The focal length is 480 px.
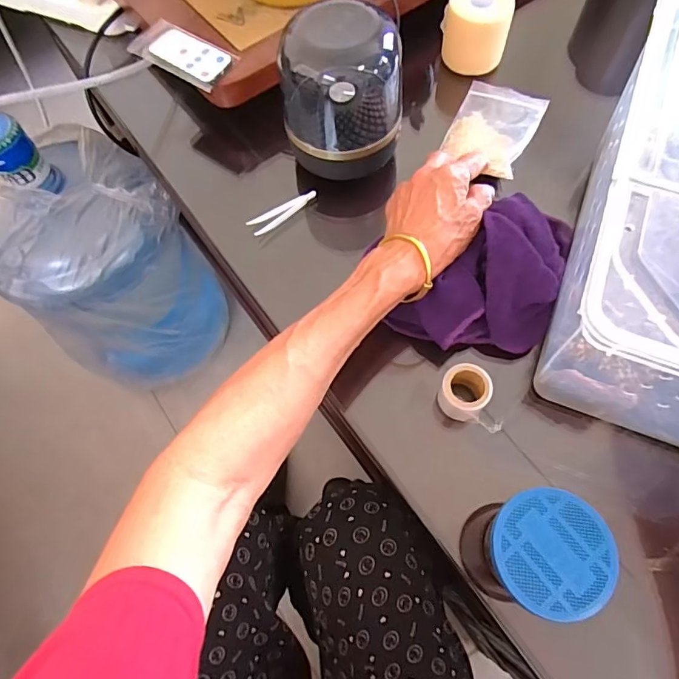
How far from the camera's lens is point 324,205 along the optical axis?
48.1 cm

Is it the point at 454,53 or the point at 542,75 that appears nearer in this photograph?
the point at 454,53

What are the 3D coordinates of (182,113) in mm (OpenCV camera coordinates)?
(-192, -277, 588)

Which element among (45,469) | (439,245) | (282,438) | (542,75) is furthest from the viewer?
(45,469)

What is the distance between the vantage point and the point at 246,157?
1.804ft

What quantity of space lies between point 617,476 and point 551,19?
0.688m

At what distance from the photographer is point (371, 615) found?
0.350 m

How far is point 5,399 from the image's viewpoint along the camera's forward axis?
2.946 feet

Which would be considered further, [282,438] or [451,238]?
[451,238]

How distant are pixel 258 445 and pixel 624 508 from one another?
16.75 inches

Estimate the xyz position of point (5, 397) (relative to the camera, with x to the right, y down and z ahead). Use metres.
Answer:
(-0.627, 0.109, 0.899)

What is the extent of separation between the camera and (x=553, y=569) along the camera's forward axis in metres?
0.280

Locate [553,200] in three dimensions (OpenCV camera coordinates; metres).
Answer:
(0.196, -0.127, 0.440)

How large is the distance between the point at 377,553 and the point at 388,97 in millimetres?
375

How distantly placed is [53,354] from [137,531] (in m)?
0.827

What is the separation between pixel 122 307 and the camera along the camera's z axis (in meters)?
0.676

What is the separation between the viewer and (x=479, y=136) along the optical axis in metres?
0.476

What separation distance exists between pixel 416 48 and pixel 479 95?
0.175m

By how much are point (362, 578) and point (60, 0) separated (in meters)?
0.724

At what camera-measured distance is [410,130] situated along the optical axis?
774 mm

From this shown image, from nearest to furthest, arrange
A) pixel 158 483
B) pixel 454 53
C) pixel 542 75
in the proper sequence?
pixel 158 483, pixel 454 53, pixel 542 75

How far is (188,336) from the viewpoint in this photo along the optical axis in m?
0.831

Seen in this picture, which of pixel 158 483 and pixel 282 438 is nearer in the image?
pixel 158 483
